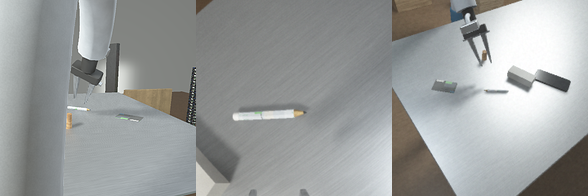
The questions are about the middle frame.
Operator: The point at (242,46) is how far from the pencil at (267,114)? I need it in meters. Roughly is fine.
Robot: 0.13 m.
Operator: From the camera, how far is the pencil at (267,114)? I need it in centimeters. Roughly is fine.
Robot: 22 cm.
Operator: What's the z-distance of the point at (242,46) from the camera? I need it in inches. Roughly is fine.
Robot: 11 in.
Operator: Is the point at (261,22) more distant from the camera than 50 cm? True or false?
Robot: False.
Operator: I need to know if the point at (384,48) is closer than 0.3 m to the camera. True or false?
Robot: True.
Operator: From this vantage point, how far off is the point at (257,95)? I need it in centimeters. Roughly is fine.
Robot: 25 cm.
